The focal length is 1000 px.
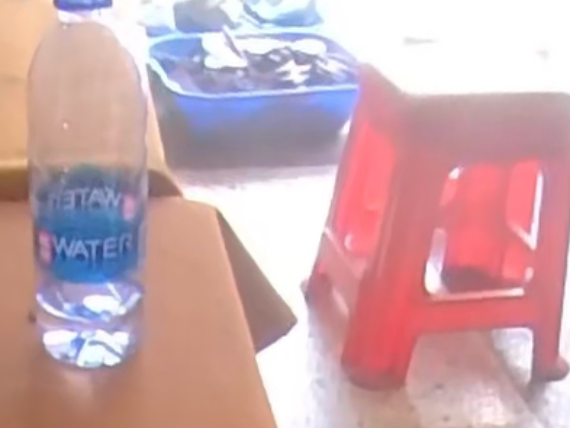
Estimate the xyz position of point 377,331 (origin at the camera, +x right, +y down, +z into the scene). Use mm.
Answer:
(168, 216, 1878)

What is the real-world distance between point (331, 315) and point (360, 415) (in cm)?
41.7

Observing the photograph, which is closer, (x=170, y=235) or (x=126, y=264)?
(x=126, y=264)

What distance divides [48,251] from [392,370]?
1429 millimetres

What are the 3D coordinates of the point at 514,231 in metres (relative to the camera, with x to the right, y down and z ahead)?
(0.477, 0.041, 2.243)

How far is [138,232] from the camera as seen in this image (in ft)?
1.805

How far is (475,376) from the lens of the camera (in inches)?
76.80

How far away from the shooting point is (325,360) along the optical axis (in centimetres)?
197.4

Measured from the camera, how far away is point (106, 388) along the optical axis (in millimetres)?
554

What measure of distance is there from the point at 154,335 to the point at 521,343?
4.989 ft

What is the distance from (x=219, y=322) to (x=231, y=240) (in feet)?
0.421

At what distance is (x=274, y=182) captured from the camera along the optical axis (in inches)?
115.43

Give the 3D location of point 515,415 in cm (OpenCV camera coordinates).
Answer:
(40.3, 35.9, 184.6)

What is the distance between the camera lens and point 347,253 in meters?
2.150

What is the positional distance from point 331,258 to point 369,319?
0.291 m

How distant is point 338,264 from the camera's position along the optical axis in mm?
2155

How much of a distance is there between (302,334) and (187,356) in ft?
4.767

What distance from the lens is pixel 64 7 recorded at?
1.657 feet

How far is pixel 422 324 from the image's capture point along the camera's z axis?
6.206ft
